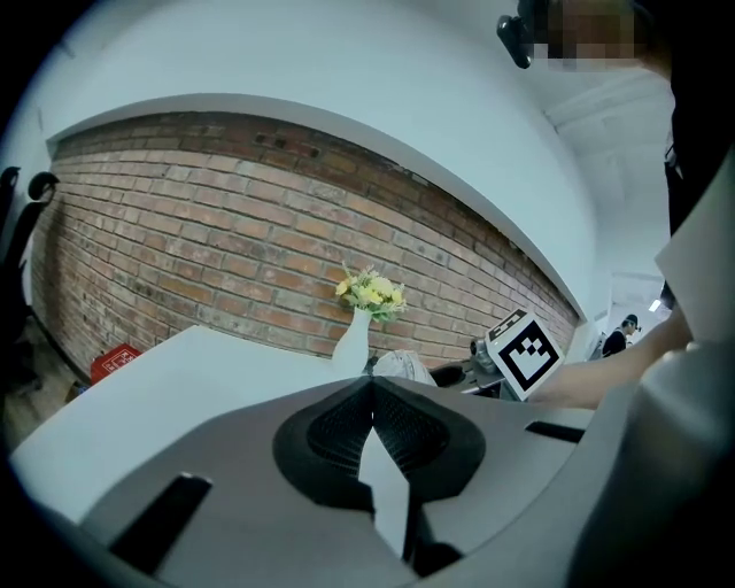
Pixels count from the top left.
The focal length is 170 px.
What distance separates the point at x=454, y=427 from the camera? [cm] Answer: 4.8
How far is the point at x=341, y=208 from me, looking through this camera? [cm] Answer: 49.2
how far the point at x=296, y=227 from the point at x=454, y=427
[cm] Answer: 53.6
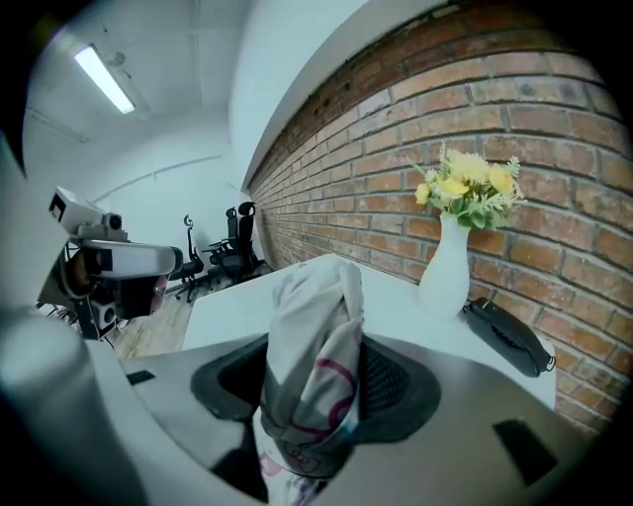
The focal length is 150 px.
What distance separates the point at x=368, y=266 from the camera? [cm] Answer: 51.2
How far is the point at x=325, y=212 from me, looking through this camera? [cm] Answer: 64.1
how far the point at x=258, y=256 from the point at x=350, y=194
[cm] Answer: 231.8
